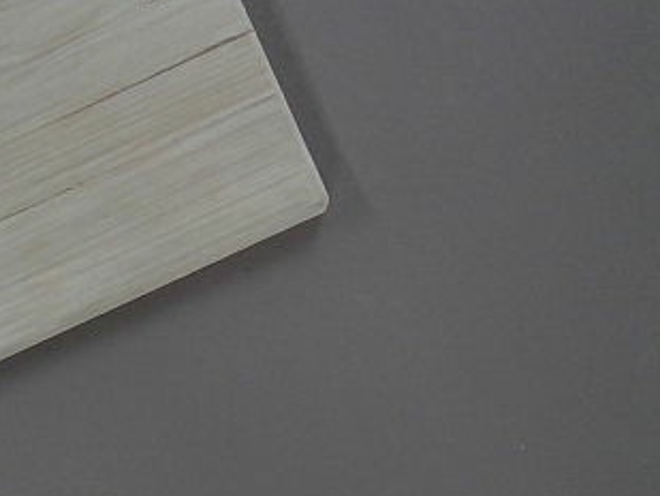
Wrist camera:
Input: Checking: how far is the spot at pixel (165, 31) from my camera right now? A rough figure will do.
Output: ~33 centimeters
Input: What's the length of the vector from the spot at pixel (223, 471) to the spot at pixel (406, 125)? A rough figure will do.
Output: ~13 centimeters
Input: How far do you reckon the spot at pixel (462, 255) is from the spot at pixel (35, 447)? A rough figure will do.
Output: ~16 centimeters
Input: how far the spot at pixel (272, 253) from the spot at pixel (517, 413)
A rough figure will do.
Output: ~10 centimeters
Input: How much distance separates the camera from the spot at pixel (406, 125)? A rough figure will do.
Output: ~35 centimeters
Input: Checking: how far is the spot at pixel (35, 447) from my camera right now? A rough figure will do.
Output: ~33 centimeters
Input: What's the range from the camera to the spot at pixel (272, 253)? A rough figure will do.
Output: ~34 centimeters
